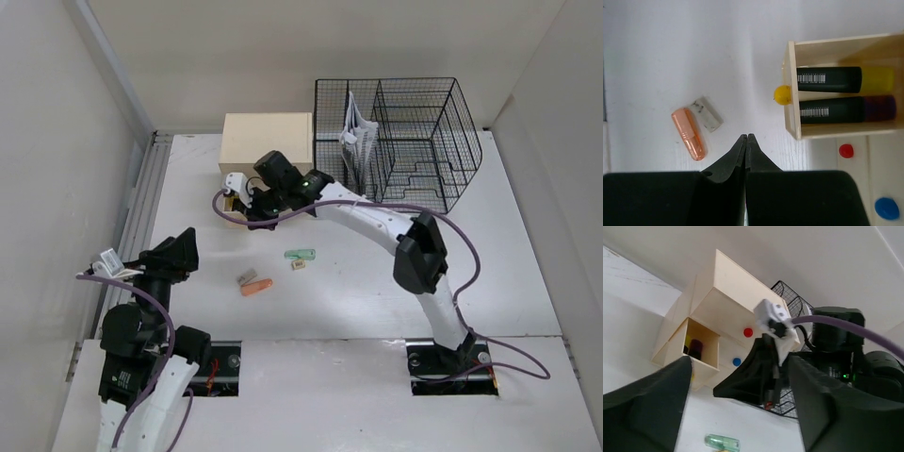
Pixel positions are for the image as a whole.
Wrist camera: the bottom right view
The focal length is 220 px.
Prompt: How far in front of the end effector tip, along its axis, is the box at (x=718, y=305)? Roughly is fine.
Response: 21cm

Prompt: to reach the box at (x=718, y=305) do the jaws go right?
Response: No

